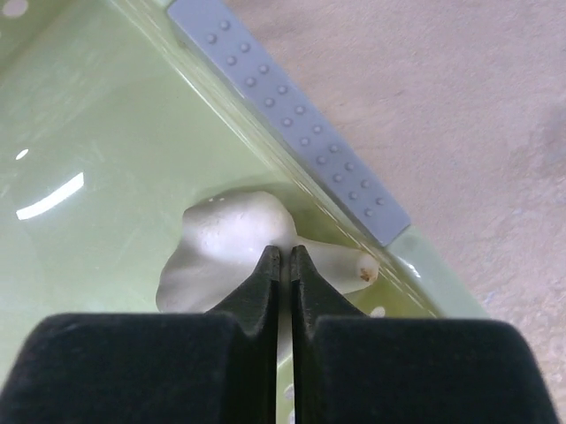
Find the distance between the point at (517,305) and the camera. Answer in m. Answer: 0.203 meters
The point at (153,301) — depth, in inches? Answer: 6.9 inches
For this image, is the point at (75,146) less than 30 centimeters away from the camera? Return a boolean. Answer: true
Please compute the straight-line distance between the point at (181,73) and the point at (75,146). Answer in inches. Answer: 2.3 inches
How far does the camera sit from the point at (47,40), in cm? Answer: 14.3 centimeters
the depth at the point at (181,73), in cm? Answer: 15.1 centimeters
